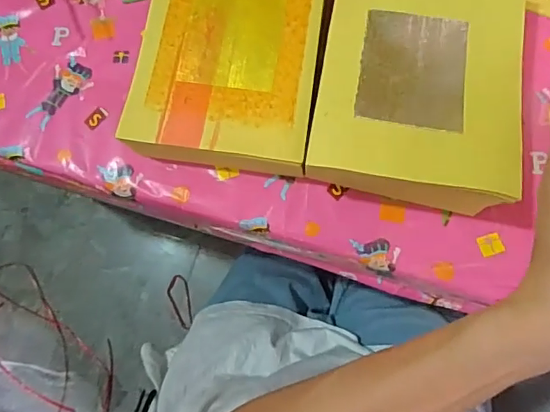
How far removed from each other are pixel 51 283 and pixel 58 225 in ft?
0.45

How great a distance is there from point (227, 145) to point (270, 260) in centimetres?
27.3

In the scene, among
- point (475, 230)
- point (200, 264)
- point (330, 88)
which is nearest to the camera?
point (330, 88)

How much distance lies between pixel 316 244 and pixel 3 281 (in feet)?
3.40

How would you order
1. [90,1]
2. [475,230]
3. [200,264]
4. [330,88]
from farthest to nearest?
[200,264]
[90,1]
[475,230]
[330,88]

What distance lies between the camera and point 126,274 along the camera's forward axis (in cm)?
121.3

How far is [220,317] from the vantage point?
593 mm

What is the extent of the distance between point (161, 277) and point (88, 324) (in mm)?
189

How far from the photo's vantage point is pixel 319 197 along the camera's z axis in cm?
45.9

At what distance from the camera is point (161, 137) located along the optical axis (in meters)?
0.41

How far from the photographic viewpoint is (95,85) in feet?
1.59

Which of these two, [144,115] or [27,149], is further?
[27,149]

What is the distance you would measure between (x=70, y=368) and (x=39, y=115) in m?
0.87

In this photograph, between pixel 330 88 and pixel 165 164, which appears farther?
pixel 165 164

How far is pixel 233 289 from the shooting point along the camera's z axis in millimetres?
653

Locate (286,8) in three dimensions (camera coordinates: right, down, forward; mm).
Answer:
(10, -187, 433)

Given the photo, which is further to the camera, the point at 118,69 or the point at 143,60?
the point at 118,69

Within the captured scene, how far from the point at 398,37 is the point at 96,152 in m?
0.30

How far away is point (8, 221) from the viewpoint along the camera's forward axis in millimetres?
1244

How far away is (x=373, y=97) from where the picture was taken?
15.38 inches

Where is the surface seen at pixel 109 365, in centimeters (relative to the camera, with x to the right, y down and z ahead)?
(-37.6, 34.8, 118.6)

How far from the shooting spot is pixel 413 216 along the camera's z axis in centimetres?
45.4

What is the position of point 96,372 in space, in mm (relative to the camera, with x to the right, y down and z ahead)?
(-402, 362, 1178)
